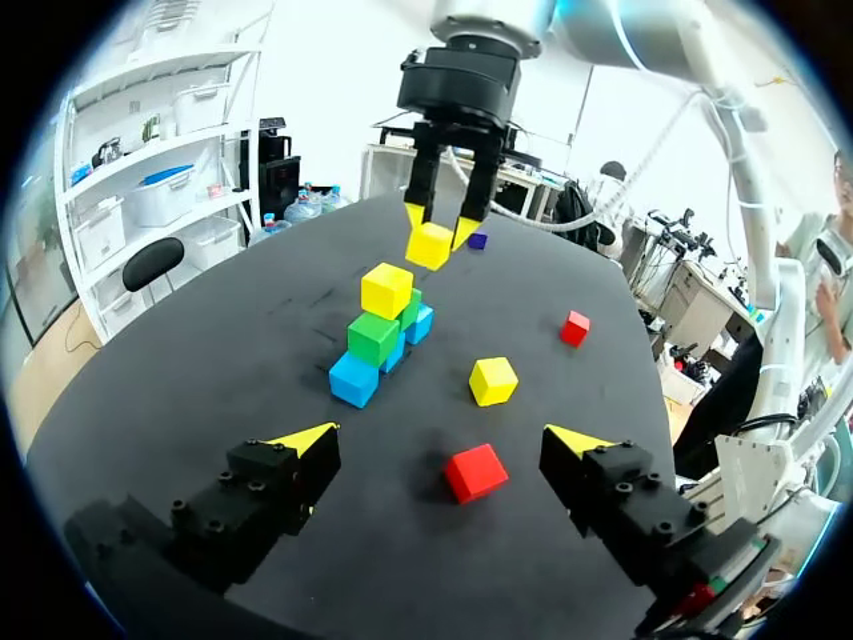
**9.9 cm of clearance, enough for the loose yellow cube at column 492, row 380? True or false?**
true

**How far back from the lens is the red cube at column 476, row 470?**
I'd say 16.8 cm.

**Work out how far the loose yellow cube at column 492, row 380 is from the camera's viewpoint.**
Looks like 23.2 cm.

